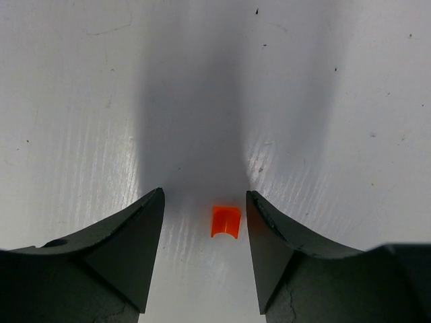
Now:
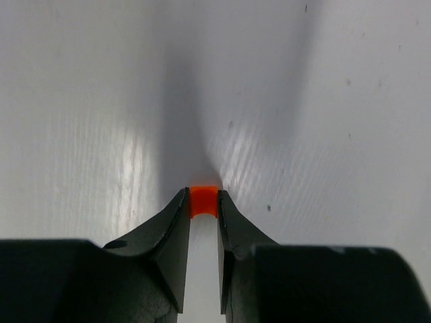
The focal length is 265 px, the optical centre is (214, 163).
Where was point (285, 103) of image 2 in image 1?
[312, 157]
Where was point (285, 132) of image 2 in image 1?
[310, 183]
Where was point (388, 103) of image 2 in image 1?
[410, 159]
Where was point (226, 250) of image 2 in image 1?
on the gripper
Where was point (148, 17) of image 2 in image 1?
[190, 80]
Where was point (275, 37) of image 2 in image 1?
[305, 98]
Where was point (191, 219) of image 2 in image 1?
on the gripper
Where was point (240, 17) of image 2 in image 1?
[273, 81]
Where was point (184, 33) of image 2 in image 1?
[221, 94]
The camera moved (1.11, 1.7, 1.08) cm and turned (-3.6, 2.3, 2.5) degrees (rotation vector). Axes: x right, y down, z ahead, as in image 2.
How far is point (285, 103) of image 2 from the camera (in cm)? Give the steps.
Match in image 1: (312, 157)
Lens distortion: small
Corrected for the turn = (312, 157) rotated by (3.6, -2.3, -2.5) degrees = (300, 136)
Shift in y = 136 - 103 = 33 px
Pixels from centre = 136 - 163 = -27 px
Depth = (focal length * move down - pixels from centre * move ahead) / shift = (265 * 1.7 - (-27) * 1.08) / 33 = (450.5 - (-29.16)) / 33 = 479.66 / 33 = 14.5 cm
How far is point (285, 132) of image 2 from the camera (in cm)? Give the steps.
Match in image 1: (310, 183)
Lens distortion: small
Corrected for the turn = (310, 183) rotated by (3.6, -2.3, -2.5) degrees = (298, 162)
Shift in y = 162 - 132 = 30 px
Pixels from centre = 162 - 163 = -1 px
Depth = (focal length * move down - pixels from centre * move ahead) / shift = (265 * 1.7 - (-1) * 1.08) / 30 = (450.5 - (-1.08)) / 30 = 451.58 / 30 = 15.1 cm
